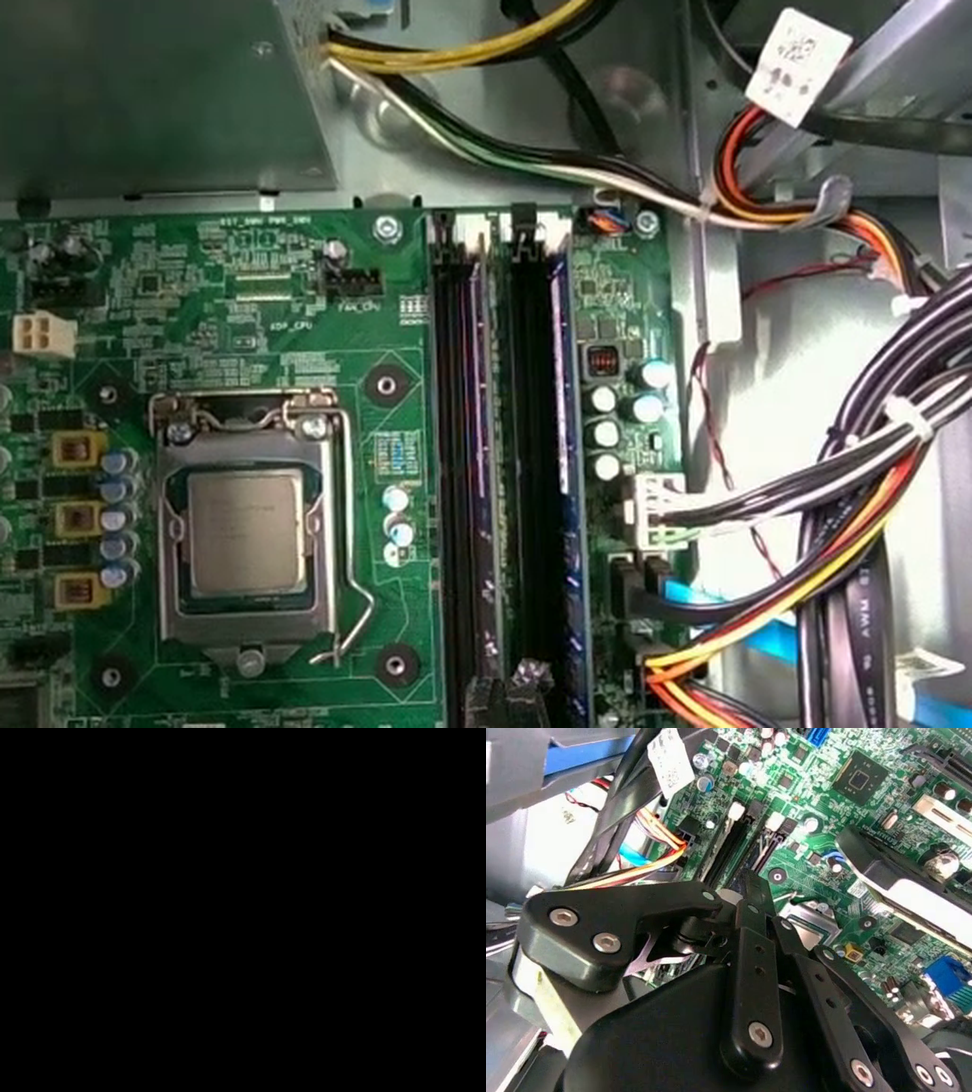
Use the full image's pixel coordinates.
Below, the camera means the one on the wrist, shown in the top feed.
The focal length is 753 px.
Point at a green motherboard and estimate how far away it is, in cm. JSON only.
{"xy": [197, 313], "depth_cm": 20.4}
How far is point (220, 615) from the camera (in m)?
0.19
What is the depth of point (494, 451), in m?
0.20
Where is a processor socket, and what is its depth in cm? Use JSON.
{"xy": [240, 528], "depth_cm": 19.5}
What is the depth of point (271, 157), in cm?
19.3
